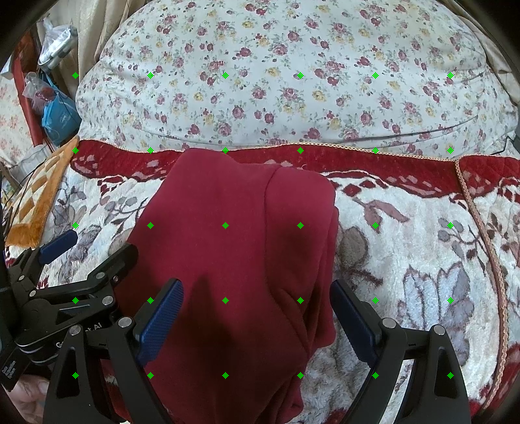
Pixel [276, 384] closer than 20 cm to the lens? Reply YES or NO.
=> YES
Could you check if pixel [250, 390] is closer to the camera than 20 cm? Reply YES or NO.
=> YES
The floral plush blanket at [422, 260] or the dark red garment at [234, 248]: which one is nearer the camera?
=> The dark red garment
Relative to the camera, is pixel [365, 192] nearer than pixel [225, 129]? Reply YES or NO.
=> YES
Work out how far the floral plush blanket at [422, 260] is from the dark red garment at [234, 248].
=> ~20.5 cm
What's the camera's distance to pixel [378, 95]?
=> ~28.2 cm
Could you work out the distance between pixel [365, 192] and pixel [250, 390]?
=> ~26.6 cm
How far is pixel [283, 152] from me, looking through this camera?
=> ~36.5 cm
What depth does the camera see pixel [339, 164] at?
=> ~32.7 cm
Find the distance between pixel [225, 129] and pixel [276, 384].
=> ~43.0 cm
